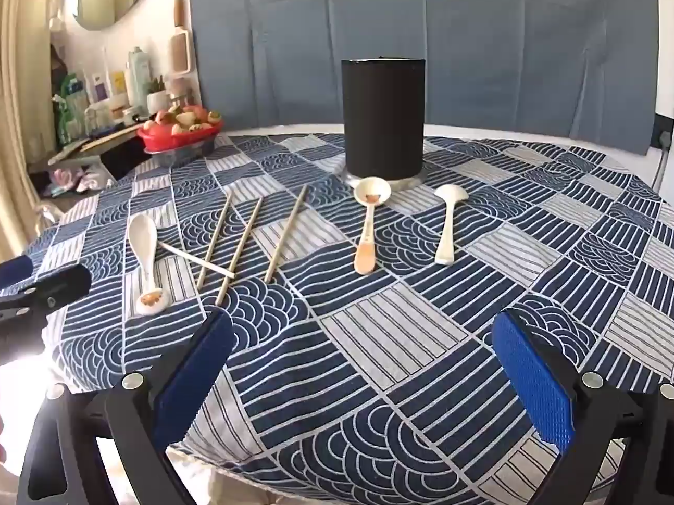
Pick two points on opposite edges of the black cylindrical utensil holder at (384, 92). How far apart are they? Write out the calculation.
Physical size ≈ 9.7 cm
Edge pixels: (344, 119), (423, 119)
Apparent size = 423 − 344 = 79 px
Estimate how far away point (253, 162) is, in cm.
50.6
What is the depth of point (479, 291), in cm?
23.1
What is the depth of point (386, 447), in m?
0.132
